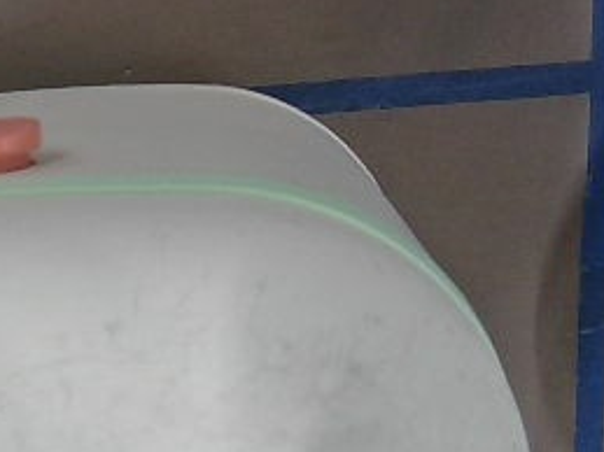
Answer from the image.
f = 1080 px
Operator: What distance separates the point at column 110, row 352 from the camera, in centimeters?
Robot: about 16.4 centimeters
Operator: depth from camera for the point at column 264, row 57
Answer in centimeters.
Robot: about 33.2 centimeters
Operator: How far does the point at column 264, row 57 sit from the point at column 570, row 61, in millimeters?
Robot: about 94 millimeters
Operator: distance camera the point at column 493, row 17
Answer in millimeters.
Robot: about 333 millimeters
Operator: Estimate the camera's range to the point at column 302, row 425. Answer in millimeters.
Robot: about 169 millimeters
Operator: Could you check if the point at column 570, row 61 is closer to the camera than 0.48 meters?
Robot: yes
